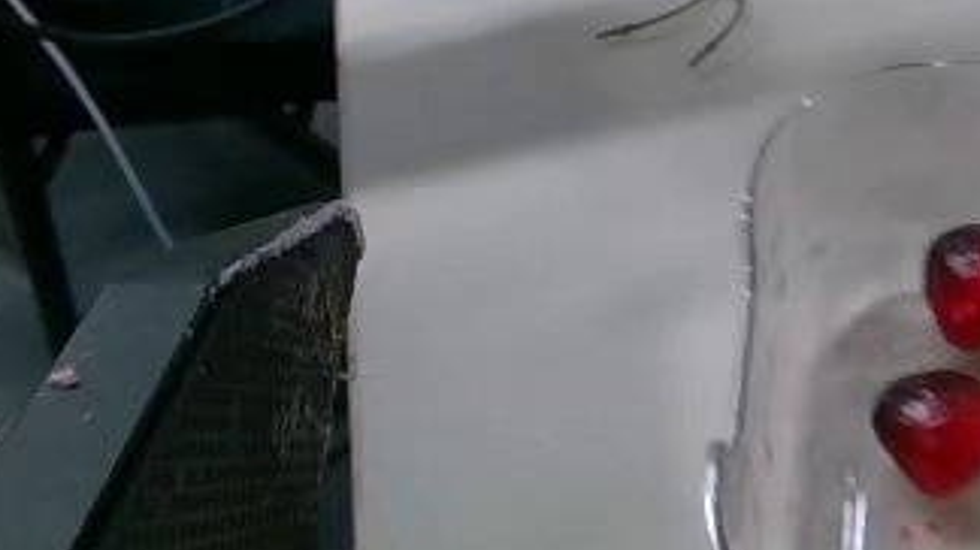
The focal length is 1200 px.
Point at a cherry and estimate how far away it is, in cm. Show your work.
Position in the image: (942, 424)
Endpoints: (908, 379), (979, 477)
Size in the image = √((979 − 908)² + (477 − 379)²) = 121 px
Real size ≈ 2.7 cm
Depth = focal length × real size ÷ size in the image = 1200 × 2.7 ÷ 121 = 26.8 cm
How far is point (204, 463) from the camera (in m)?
0.069
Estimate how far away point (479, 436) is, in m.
0.325
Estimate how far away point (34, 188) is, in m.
0.953
